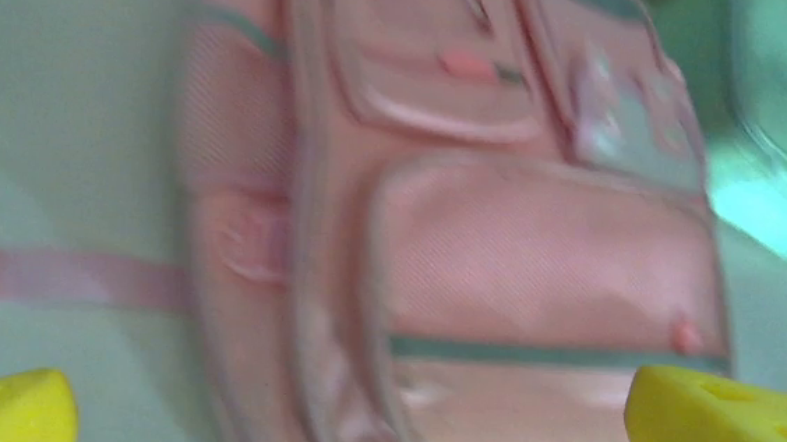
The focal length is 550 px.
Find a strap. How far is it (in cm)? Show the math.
Pixel: (77, 275)
Edge pixels: (77, 303), (80, 251)
Span in the image = sqrt((80 - 77)^2 + (303 - 251)^2) = 52 px
True span: about 2.6 cm
Distance = focal length * true span / span in the image = 550 * 2.6 / 52 = 27.5 cm
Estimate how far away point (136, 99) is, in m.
0.312
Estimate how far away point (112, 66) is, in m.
0.312
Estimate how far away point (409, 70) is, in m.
0.283
